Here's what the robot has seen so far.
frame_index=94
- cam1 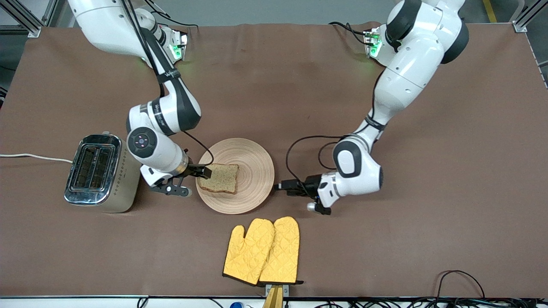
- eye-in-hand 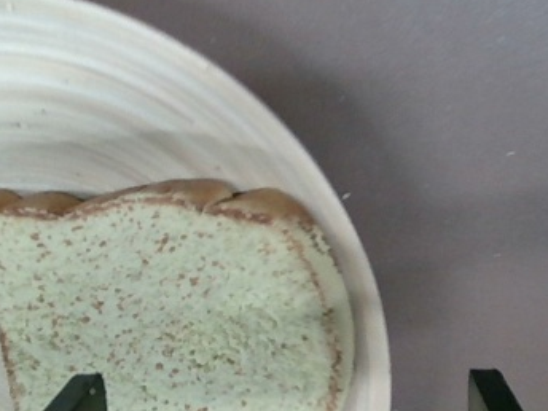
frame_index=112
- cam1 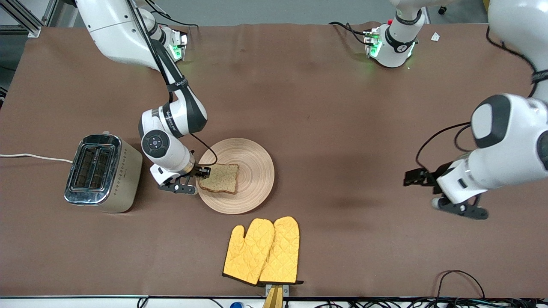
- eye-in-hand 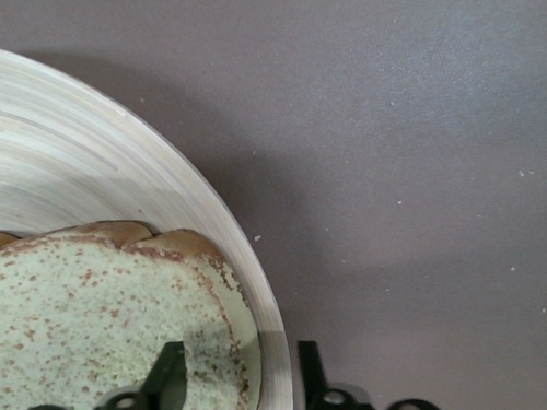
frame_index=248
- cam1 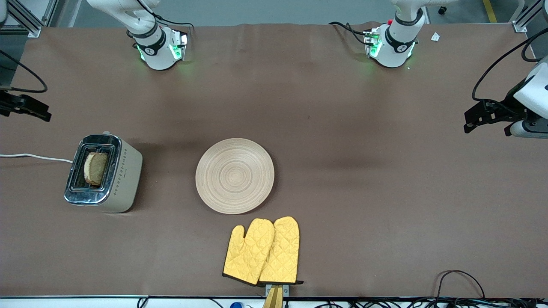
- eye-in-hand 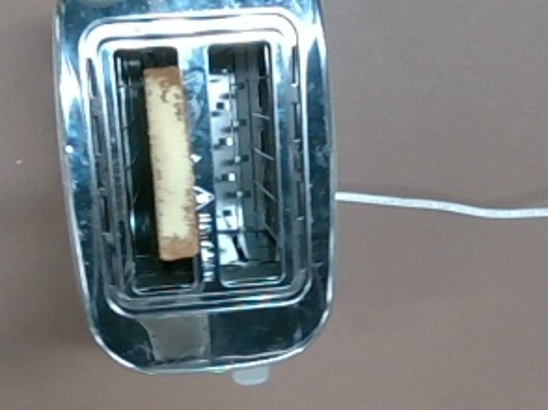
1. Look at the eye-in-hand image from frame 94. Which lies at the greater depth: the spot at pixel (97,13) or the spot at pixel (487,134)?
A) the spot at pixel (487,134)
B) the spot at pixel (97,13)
A
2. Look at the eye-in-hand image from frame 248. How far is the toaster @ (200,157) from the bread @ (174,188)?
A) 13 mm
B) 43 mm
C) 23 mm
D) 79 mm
C
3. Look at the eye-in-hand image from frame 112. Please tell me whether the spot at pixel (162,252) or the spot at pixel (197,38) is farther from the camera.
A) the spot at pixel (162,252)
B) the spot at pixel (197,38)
B
